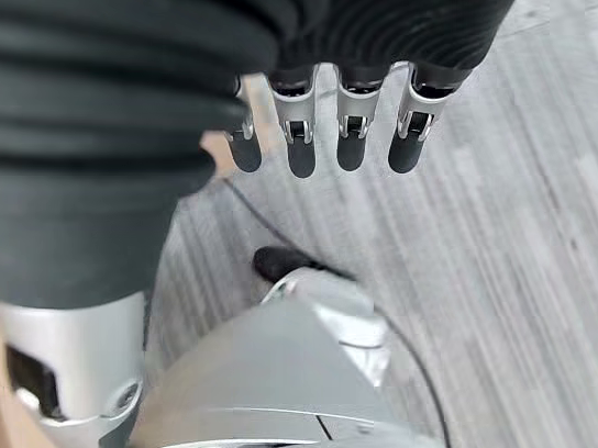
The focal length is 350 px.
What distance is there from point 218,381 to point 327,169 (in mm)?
534

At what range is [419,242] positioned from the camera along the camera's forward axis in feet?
2.065

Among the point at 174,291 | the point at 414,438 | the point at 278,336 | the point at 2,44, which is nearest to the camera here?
the point at 2,44

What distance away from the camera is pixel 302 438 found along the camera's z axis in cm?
12.4

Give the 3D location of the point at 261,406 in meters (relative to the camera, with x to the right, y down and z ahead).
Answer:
(-0.016, 0.075, 0.137)

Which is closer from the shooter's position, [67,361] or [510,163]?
[67,361]

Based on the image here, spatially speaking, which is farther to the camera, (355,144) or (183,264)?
(183,264)

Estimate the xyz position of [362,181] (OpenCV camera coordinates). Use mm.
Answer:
(115, -77, 647)

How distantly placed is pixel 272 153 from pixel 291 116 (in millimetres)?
513

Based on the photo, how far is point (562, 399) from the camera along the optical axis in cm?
58.6

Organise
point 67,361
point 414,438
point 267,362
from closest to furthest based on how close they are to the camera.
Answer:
point 67,361
point 414,438
point 267,362

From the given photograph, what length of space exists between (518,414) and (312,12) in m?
0.729

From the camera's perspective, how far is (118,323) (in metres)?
0.059

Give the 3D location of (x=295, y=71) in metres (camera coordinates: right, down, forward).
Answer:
(-0.001, -0.049, 0.116)

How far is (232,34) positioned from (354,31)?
3.2 cm

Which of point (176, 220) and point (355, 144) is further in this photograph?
point (176, 220)

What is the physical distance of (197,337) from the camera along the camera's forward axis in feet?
1.971

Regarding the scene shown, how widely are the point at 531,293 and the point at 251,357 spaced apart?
24.24 inches

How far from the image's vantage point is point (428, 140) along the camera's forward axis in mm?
659

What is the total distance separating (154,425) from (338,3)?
0.465ft

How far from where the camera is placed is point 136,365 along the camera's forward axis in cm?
7.7

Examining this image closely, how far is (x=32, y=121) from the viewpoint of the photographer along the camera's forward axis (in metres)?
0.039

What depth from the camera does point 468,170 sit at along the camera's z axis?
2.133 feet
